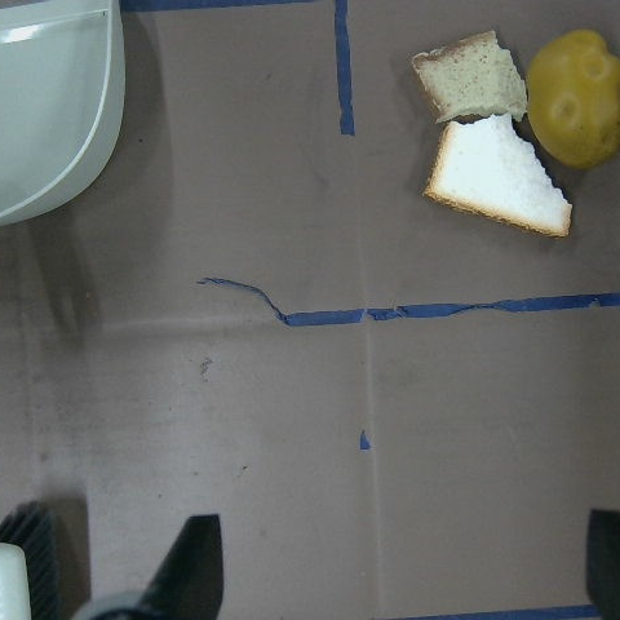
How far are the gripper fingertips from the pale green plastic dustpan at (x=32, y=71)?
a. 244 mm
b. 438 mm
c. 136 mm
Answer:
b
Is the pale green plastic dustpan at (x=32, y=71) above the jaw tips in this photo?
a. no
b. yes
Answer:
b
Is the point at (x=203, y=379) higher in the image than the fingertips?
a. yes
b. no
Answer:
a
